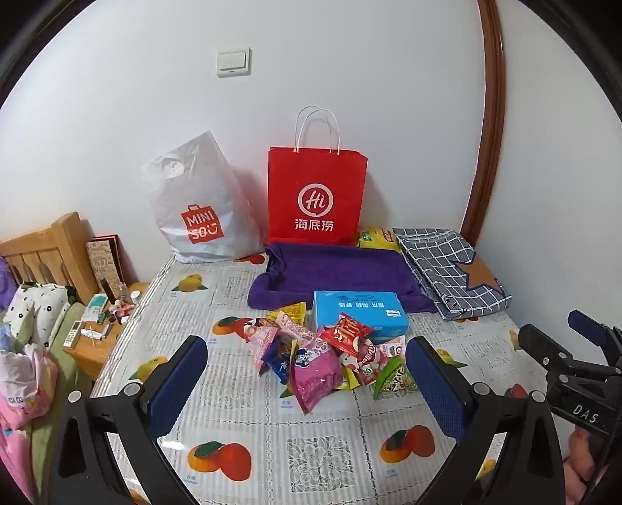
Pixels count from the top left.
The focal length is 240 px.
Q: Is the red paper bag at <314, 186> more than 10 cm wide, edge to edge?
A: yes
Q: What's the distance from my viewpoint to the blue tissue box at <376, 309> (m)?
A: 0.381 m
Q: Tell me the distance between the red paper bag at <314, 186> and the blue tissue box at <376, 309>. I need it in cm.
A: 31.9 cm
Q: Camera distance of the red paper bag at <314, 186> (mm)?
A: 536 mm
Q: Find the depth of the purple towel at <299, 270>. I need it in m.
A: 0.566 m
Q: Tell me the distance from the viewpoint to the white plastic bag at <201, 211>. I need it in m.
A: 0.497 m
